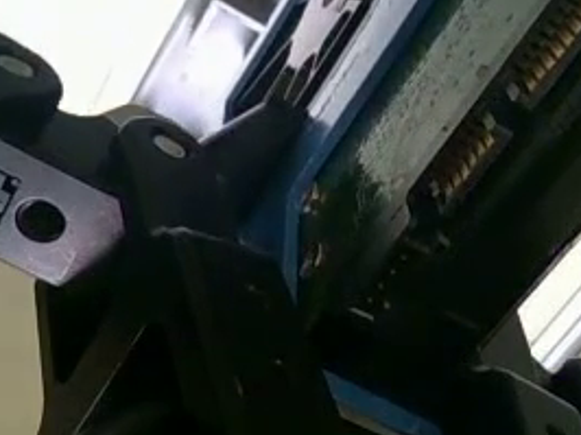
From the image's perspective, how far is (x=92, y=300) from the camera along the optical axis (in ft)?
0.366

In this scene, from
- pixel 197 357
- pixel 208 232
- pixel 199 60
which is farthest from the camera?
pixel 199 60

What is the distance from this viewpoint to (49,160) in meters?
0.106

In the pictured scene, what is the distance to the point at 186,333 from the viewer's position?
0.280 ft

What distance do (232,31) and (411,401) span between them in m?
0.389

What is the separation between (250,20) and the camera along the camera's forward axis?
470 mm

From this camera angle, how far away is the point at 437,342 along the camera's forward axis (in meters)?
0.110

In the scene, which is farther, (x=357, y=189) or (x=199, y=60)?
(x=199, y=60)

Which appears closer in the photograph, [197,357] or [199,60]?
[197,357]

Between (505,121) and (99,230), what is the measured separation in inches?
2.01

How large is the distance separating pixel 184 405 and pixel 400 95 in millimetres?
55

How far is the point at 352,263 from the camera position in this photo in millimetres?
111

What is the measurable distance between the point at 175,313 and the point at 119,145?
0.034m

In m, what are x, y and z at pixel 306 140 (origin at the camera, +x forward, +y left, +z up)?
(0.137, -0.003, 0.012)

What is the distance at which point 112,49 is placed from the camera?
1.651ft

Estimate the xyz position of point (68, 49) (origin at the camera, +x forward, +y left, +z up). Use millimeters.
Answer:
(504, 129, 98)

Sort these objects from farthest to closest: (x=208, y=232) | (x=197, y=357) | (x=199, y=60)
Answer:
(x=199, y=60) > (x=208, y=232) > (x=197, y=357)

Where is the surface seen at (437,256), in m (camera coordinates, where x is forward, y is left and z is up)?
(0.106, -0.018, -0.005)

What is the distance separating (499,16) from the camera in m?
0.103

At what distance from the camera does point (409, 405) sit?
0.114 metres

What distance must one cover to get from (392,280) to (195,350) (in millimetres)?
33

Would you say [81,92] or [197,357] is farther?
[81,92]
